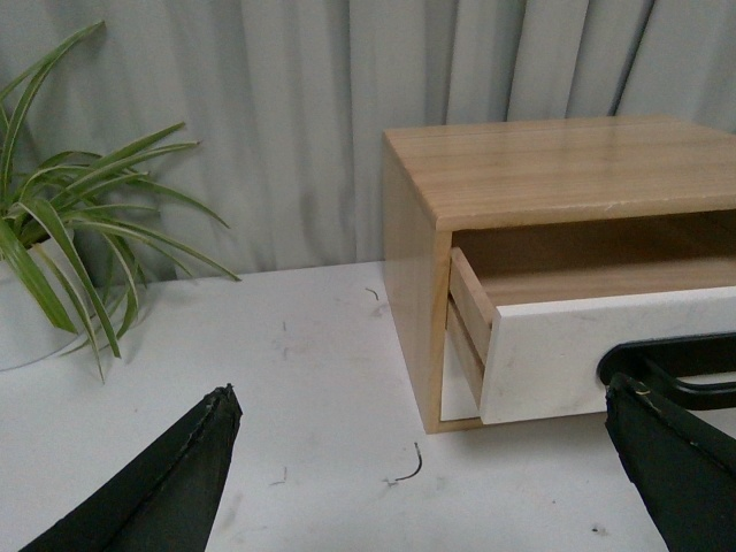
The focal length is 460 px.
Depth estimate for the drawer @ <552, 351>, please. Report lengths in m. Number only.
0.239
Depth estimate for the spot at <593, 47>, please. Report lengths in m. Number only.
0.537
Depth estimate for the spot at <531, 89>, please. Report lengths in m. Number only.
0.549
